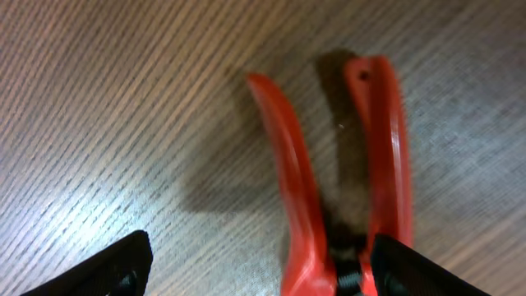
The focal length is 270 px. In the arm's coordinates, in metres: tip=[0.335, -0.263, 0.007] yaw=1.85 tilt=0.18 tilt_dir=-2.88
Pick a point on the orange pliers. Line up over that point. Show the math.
Orange pliers: at (309, 278)
Spot straight below the gripper: (260, 219)
Gap right in the picture ≈ 0.020 m
Gap up in the picture ≈ -0.015 m
Picture right, in the arm's axes = (cos(yaw), sin(yaw)) = (cos(1.85), sin(1.85)) = (-0.276, 0.961)
Picture up, in the arm's axes = (-sin(yaw), cos(yaw)) = (-0.961, -0.276)
Move = gap right × picture right + gap up × picture up = 0.020 × (-0.276, 0.961) + (-0.015) × (-0.961, -0.276) = (0.009, 0.023) m
New position = tip + move = (0.335, -0.263) + (0.009, 0.023) = (0.344, -0.240) m
Distance to move = √(0.009² + 0.023²) = 0.025 m
Lined up before the move (within 0.02 m)? 0.025 ≥ 0.02, so no
